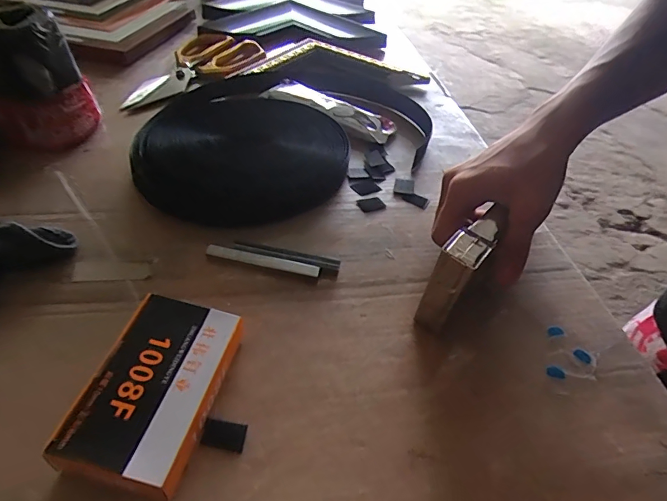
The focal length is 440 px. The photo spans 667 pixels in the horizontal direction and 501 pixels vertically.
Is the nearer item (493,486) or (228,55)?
(493,486)

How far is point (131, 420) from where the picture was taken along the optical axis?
0.733 ft

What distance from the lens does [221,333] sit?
0.881 ft

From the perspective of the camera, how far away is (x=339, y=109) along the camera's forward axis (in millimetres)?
495

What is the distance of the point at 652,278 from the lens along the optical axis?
1.524 meters

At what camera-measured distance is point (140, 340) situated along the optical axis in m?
0.255

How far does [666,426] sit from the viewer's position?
280 millimetres

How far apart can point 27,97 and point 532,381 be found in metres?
0.483

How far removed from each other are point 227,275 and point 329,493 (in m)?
0.169

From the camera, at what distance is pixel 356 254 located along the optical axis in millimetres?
364

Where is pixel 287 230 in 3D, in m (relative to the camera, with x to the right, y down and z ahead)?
(-0.039, -0.017, 0.372)

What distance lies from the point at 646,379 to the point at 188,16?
75.7cm

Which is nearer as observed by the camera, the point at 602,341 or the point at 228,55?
the point at 602,341

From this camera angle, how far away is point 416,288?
1.139 feet

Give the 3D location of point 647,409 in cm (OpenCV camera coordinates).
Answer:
(20.7, 10.5, 28.8)

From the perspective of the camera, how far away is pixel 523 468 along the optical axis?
254mm

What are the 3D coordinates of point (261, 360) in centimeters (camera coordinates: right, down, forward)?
(-4.9, 7.4, 29.2)

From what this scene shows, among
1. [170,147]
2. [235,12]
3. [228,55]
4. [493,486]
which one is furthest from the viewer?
[235,12]

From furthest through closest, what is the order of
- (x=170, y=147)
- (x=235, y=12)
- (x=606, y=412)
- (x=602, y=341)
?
1. (x=235, y=12)
2. (x=170, y=147)
3. (x=602, y=341)
4. (x=606, y=412)

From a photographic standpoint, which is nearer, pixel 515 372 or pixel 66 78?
pixel 515 372

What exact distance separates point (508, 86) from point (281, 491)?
9.032 feet

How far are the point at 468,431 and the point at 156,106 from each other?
46.6 centimetres

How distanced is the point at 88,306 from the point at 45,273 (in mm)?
41
